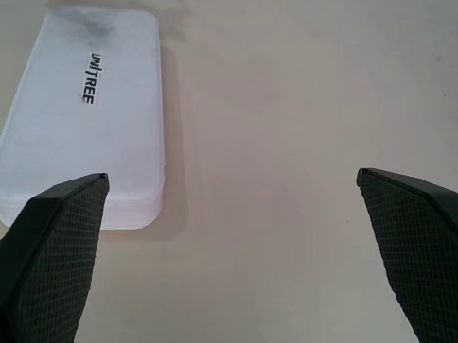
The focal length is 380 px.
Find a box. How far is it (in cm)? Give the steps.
Position in the image: (84, 116)
Edge pixels: (9, 114), (162, 119)
Apparent span = √((162 − 9)² + (119 − 114)²) = 153 px
Real span ≈ 7.8 cm
Depth = focal length × real span ÷ apparent span = 380 × 7.8 ÷ 153 = 19.4 cm
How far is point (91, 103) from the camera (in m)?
0.204
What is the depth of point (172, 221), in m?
0.192
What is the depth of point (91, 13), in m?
0.262
